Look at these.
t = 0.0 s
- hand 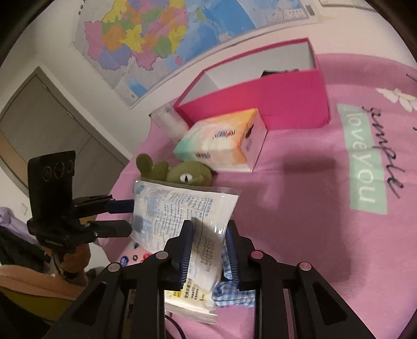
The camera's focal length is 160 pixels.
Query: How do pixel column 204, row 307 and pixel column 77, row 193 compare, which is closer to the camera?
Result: Pixel column 204, row 307
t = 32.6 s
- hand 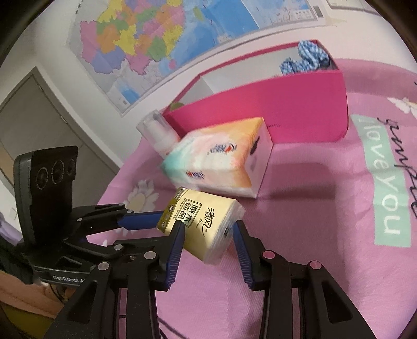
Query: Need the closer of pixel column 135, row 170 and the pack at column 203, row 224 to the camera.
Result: The pack at column 203, row 224
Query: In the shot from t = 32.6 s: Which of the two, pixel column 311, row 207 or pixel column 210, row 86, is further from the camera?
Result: Pixel column 210, row 86
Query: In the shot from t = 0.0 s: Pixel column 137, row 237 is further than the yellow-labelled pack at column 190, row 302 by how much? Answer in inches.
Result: 1.8 inches
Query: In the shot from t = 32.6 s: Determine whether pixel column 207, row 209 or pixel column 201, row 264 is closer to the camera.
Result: Pixel column 207, row 209
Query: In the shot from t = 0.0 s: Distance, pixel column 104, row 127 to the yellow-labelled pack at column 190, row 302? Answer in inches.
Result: 62.7 inches
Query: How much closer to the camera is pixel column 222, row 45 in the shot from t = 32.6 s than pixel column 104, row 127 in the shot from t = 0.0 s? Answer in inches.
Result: 36.8 inches
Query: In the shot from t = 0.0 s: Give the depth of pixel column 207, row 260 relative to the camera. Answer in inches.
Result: 4.7 inches
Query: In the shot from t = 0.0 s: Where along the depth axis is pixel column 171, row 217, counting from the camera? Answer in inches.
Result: 5.5 inches
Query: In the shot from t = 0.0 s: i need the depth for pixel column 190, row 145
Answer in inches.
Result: 9.3 inches
